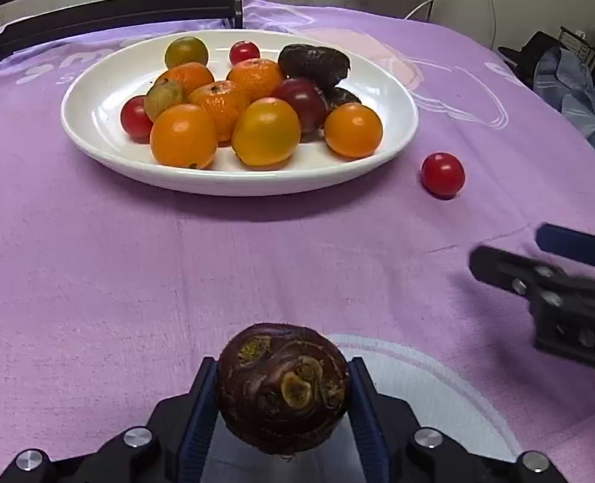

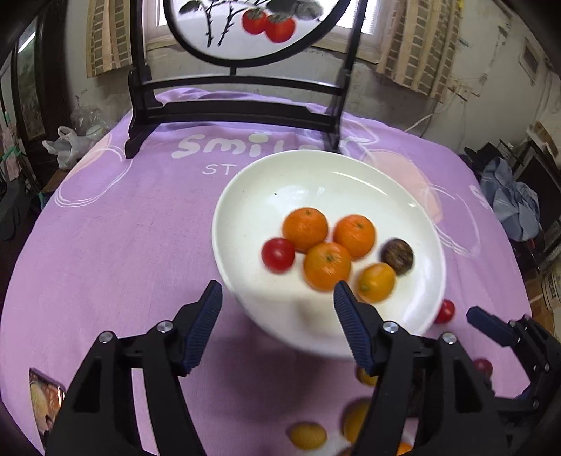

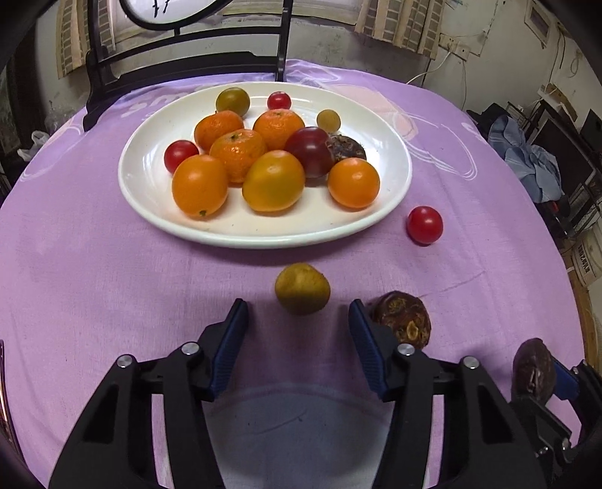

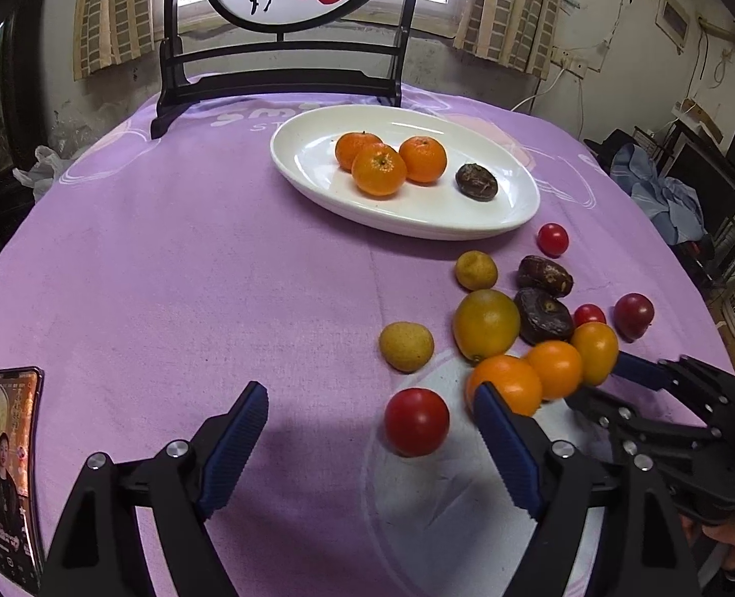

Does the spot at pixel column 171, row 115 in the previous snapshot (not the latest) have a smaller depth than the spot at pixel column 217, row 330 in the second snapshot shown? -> No.
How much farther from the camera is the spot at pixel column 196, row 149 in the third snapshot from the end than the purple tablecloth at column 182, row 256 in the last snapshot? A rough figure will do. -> 11 cm.
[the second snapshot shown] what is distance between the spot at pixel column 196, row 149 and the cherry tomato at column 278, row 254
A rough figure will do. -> About 22 cm.
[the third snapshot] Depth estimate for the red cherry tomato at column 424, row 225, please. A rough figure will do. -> About 15 cm.
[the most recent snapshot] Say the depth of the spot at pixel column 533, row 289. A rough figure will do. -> About 19 cm.
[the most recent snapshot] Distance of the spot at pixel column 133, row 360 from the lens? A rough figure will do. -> About 14 cm.
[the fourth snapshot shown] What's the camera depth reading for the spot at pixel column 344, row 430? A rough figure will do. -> About 14 cm.
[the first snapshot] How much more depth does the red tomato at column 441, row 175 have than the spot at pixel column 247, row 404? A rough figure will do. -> About 13 cm.
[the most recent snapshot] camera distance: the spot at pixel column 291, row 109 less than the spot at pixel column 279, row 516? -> No.
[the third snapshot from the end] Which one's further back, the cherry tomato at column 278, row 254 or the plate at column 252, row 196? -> The plate.
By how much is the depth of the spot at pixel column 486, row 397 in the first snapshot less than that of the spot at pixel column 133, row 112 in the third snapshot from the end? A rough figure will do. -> 12 cm.
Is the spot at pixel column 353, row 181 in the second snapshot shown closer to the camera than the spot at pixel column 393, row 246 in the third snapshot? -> No.
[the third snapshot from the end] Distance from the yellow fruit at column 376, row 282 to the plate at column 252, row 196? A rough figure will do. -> About 16 cm.
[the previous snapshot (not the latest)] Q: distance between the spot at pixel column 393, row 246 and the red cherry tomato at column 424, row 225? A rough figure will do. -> About 3 cm.
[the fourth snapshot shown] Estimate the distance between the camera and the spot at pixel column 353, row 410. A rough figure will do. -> About 14 cm.
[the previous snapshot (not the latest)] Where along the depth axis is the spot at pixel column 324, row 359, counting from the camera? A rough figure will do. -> About 11 cm.
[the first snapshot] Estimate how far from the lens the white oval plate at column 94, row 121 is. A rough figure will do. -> About 22 cm.
